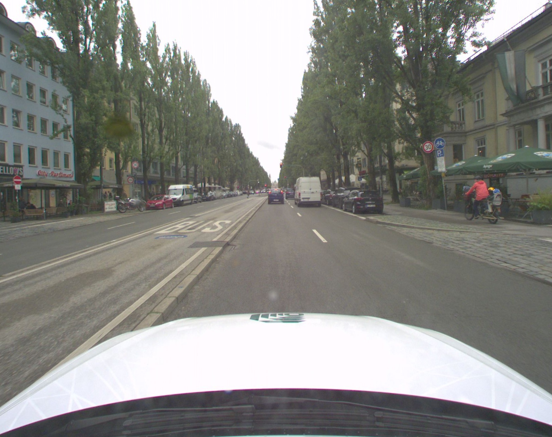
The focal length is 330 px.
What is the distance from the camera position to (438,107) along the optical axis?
18863 mm

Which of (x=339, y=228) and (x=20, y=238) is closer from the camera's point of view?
(x=339, y=228)

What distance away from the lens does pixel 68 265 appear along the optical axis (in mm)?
6692

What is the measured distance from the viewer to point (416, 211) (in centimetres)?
1804

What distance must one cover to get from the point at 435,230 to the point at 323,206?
17350 mm

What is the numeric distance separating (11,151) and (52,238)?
2107 centimetres

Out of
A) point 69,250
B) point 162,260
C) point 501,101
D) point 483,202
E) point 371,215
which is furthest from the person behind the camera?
point 501,101

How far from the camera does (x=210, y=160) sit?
69651 mm

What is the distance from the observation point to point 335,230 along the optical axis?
1186 centimetres

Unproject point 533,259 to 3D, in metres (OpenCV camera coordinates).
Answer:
(5.01, 0.76, 6.57)

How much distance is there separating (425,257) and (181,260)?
520 cm

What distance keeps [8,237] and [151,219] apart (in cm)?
711

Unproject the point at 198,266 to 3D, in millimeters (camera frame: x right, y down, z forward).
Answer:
(-1477, 878, 6420)

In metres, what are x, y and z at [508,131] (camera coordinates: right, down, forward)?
(16.09, -5.96, 22.47)

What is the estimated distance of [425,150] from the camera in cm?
1738

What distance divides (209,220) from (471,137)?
23.2 metres

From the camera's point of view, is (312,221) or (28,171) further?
(28,171)

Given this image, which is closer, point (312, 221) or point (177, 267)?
point (177, 267)

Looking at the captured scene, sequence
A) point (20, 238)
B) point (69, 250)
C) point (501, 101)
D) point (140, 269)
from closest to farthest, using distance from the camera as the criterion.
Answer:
point (140, 269) → point (69, 250) → point (20, 238) → point (501, 101)

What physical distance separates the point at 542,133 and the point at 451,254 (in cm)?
1557

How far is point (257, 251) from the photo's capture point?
8.20 m

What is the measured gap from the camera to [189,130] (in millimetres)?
53591

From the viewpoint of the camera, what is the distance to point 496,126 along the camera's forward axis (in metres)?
23.7
